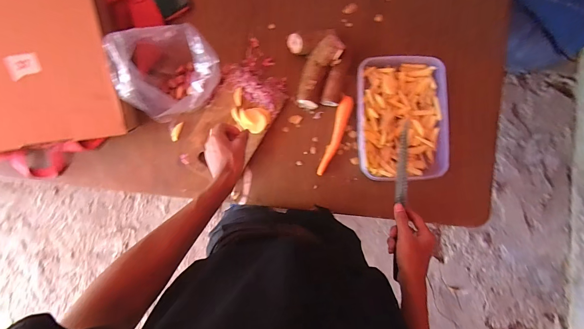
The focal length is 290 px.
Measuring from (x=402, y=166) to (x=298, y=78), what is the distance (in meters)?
0.305

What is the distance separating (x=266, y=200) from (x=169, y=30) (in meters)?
0.385

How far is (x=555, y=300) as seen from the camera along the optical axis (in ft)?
5.080

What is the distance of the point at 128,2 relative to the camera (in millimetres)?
603

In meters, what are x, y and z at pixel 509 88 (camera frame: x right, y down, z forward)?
(1.234, -0.432, 1.637)

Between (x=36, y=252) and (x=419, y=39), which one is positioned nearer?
(x=419, y=39)

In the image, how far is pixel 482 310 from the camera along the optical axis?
1483 millimetres

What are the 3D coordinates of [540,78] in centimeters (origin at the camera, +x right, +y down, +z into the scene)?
(141.0, -48.7, 163.3)

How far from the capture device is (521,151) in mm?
1575

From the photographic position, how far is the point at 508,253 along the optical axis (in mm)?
1525

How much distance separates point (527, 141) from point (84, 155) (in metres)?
1.974

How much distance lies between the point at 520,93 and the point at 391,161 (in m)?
1.464

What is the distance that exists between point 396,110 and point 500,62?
0.915 ft

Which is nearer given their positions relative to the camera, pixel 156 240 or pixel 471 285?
pixel 156 240

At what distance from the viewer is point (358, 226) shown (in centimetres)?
142.9

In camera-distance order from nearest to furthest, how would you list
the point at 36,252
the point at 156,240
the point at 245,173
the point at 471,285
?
the point at 156,240 < the point at 245,173 < the point at 36,252 < the point at 471,285

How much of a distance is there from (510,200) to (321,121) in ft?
4.685

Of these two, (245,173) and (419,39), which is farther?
(419,39)

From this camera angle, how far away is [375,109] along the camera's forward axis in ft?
2.173

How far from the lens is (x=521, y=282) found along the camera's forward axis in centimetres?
154.2

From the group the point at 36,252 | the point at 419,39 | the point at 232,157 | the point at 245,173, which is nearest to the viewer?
the point at 232,157

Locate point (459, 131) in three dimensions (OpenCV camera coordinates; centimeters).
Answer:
(40.0, -7.9, 68.7)

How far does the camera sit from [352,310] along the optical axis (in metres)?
0.324
